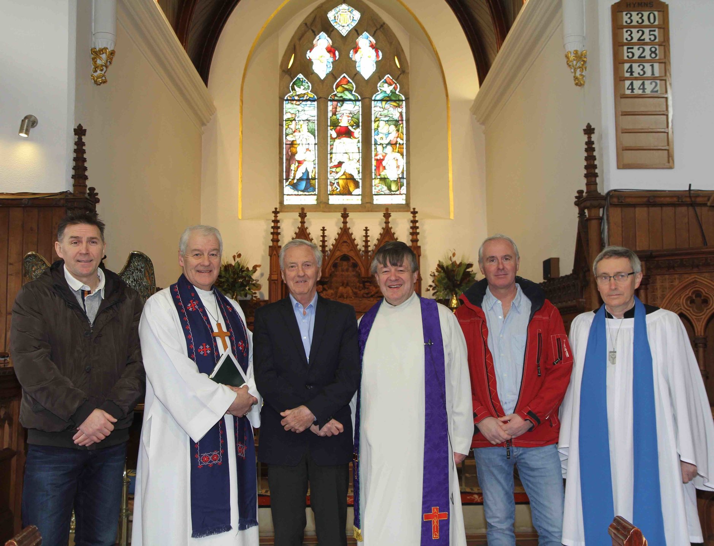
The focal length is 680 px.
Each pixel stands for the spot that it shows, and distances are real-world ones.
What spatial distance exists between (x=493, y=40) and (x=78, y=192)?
6805mm

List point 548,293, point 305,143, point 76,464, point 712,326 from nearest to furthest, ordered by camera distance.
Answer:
point 76,464, point 712,326, point 548,293, point 305,143

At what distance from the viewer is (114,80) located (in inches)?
268

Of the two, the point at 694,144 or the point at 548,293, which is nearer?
the point at 694,144

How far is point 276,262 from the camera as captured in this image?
9.69 metres

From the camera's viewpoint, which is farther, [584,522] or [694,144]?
[694,144]

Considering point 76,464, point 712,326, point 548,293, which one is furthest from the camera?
point 548,293

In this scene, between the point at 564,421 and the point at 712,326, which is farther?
the point at 712,326

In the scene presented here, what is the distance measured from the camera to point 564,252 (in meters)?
6.92

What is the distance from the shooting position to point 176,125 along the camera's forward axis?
9.12 meters

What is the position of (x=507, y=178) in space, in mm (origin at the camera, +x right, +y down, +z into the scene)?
(2033, -1278, 9211)

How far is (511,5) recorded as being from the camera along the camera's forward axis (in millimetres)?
9156

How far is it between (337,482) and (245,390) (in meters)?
0.57

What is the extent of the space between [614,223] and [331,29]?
730 centimetres

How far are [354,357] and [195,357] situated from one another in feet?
2.37

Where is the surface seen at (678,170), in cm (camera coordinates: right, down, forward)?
(272, -86, 577)

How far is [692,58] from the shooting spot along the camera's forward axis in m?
5.83

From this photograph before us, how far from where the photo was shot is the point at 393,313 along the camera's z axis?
10.7 ft

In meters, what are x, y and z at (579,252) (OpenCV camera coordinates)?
(1.97, -0.18, 6.04)

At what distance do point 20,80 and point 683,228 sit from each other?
18.5 feet

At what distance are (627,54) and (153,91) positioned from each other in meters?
5.29

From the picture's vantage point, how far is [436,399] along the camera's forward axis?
3148 mm

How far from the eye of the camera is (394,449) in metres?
3.06
